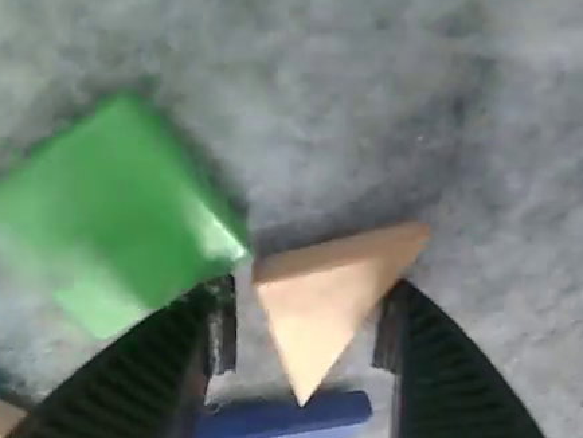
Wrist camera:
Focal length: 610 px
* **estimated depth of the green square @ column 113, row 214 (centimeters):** 10
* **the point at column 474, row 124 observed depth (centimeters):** 11
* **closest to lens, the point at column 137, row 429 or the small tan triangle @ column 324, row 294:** point at column 137, row 429
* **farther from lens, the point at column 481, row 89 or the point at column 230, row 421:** point at column 230, row 421
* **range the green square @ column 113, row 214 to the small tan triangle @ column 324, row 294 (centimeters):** 4
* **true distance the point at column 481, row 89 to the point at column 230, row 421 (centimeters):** 9
